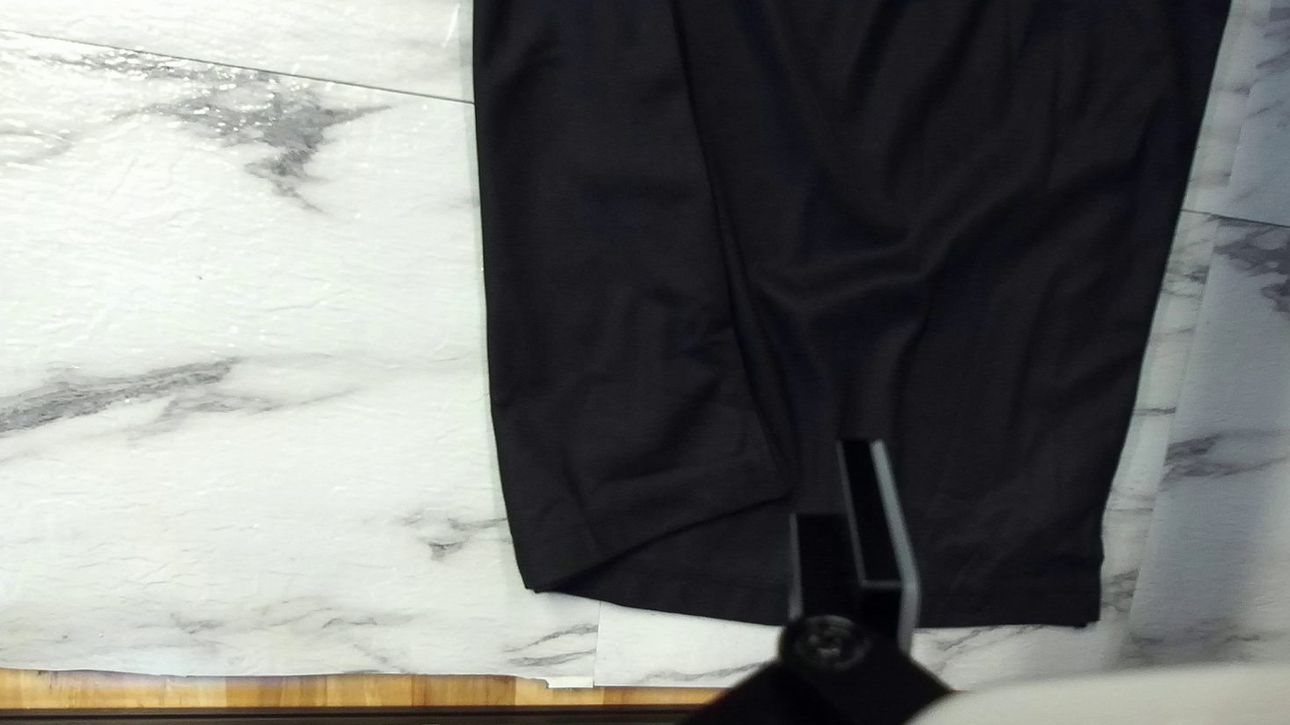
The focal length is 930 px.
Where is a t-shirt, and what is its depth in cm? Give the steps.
Position in the image: (952, 298)
Edge pixels: (487, 303), (1154, 303)
Span in pixels = 1154 - 487 = 667 px
Physical span: about 34.0 cm
Depth = focal length * physical span / span in pixels = 930 * 34.0 / 667 = 47.4 cm
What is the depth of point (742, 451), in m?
0.462
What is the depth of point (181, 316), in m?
0.398
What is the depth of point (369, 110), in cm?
39.3
